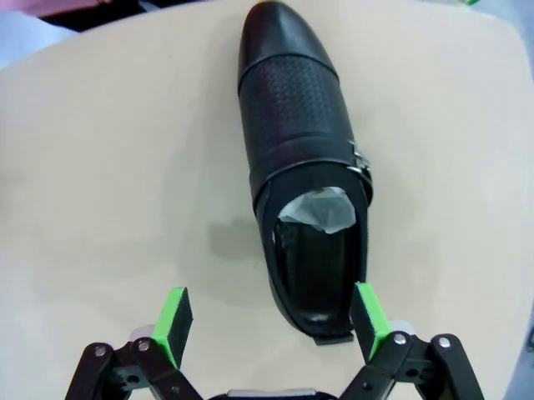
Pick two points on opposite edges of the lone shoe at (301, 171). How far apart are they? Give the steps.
Real size ≈ 7.6 cm
Edge pixels: (249, 179), (367, 163)
Size in pixels = √((367 − 249)² + (179 − 163)²) = 119 px
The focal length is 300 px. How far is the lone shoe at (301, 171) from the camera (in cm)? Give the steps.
Distance = focal length × real size ÷ size in pixels = 300 × 7.6 ÷ 119 = 19.2 cm
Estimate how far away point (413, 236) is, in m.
0.271
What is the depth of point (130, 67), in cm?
24.8
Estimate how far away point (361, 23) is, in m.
0.248
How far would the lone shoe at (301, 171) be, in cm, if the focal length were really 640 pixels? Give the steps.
Distance = focal length × real size ÷ size in pixels = 640 × 7.6 ÷ 119 = 40.9 cm
